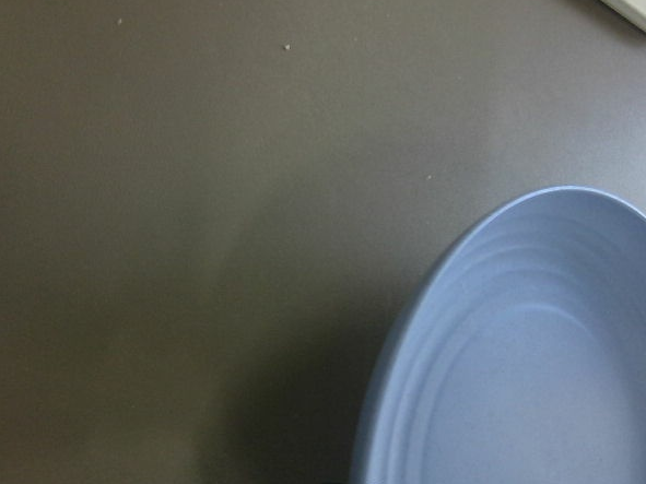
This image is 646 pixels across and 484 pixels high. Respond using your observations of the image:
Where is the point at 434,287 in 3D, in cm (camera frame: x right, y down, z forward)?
(4.1, 1.7, 18.6)

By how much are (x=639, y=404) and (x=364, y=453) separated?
0.17 meters

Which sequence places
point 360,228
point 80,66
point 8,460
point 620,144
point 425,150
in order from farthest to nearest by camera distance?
point 620,144
point 425,150
point 360,228
point 80,66
point 8,460

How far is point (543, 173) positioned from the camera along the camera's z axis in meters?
0.28

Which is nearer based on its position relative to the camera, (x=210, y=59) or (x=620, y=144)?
(x=210, y=59)

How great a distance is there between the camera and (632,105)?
32.0cm

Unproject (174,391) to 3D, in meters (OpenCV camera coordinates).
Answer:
(-0.053, 0.053, 0.180)

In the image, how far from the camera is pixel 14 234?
16.1 cm

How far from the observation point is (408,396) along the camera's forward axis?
0.19 m

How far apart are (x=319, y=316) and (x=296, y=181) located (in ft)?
0.18

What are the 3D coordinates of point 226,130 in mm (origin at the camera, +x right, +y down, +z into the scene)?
(-38, -44, 198)

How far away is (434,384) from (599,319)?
3.68 inches

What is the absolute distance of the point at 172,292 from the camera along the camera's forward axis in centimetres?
18.3

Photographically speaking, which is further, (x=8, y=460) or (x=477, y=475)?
(x=477, y=475)

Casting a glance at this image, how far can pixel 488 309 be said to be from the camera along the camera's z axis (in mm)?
209

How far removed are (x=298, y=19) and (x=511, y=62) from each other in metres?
0.12

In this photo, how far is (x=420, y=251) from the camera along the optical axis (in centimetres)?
23.5

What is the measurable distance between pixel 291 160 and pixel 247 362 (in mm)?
83

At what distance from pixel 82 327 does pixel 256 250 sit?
0.221 feet

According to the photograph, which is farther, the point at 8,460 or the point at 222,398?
the point at 222,398

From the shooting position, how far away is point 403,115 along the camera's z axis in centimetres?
23.9

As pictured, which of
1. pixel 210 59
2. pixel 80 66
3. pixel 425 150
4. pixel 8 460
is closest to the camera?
pixel 8 460

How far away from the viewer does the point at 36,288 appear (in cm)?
16.3
